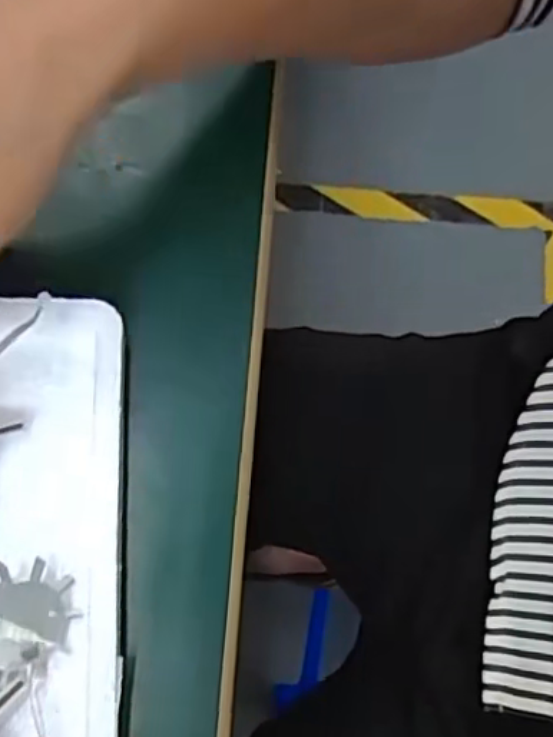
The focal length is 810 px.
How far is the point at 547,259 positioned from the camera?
119.7cm

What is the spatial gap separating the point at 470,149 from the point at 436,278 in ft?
0.57

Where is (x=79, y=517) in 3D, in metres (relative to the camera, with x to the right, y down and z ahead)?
(-0.067, 0.051, 0.267)

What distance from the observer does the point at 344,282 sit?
1172 mm

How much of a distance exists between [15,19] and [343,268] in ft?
3.19

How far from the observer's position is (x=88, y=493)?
269 millimetres

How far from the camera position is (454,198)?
117.4cm

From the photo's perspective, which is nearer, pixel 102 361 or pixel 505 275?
pixel 102 361

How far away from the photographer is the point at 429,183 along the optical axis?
3.803ft

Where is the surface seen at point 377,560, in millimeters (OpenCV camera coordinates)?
(59, 115, 484)

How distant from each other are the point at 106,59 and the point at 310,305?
96.3cm

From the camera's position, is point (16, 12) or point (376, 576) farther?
point (376, 576)

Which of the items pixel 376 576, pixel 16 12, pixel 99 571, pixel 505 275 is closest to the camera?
pixel 16 12

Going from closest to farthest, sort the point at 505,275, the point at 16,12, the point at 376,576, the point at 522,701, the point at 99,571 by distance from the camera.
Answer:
the point at 16,12 → the point at 99,571 → the point at 522,701 → the point at 376,576 → the point at 505,275

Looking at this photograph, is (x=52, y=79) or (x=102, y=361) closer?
(x=52, y=79)

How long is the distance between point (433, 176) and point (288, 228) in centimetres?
20.5

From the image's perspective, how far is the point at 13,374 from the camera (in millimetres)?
276

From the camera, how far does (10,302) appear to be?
27.7cm

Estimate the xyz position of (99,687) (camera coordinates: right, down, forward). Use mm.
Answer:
(-56, 101, 246)

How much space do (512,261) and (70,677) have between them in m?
1.05

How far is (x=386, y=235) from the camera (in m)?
1.16

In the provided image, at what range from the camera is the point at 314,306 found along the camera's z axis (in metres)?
1.18

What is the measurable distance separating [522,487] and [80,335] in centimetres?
25.4
